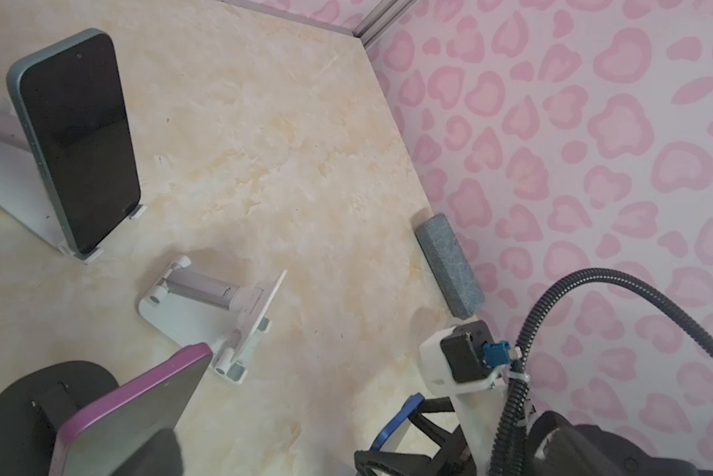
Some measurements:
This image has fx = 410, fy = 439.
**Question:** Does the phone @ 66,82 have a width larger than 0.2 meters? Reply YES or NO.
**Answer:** NO

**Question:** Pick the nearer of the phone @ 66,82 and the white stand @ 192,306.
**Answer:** the phone

